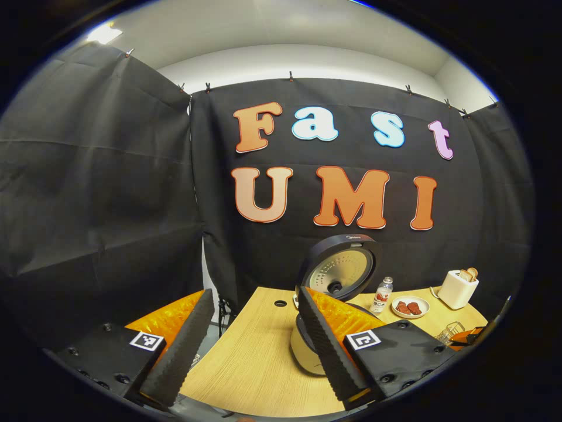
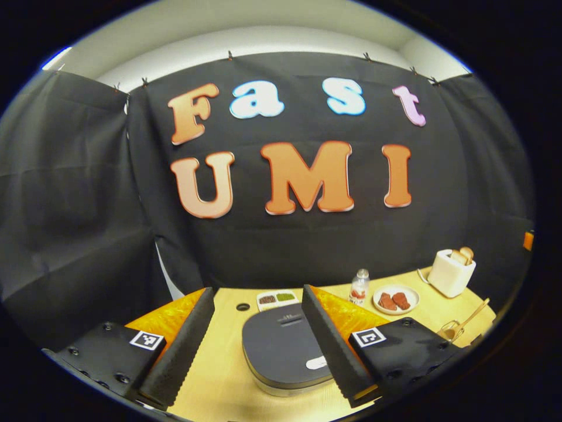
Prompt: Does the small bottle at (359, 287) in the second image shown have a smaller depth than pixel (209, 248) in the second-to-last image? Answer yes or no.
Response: yes

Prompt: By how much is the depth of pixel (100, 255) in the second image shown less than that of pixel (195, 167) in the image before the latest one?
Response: 493 millimetres

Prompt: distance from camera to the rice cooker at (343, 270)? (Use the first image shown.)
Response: 443 millimetres

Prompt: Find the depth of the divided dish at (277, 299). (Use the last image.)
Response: 654 millimetres

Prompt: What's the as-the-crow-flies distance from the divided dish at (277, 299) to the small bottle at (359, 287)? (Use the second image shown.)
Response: 321 millimetres

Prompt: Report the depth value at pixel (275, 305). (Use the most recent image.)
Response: 618 millimetres

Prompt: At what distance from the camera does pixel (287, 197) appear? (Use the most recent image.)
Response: 716 millimetres

